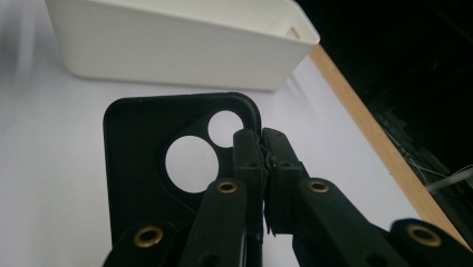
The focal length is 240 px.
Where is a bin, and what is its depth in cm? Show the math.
Position in the image: (167, 50)
Opposite edges: (60, 45), (315, 45)
Span in the image = 315 − 60 = 255 px
Physical span ≈ 26.3 cm
Depth = focal length × physical span ÷ span in the image = 240 × 26.3 ÷ 255 = 24.8 cm
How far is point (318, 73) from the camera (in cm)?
44.9
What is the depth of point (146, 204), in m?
0.09
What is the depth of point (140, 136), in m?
0.09
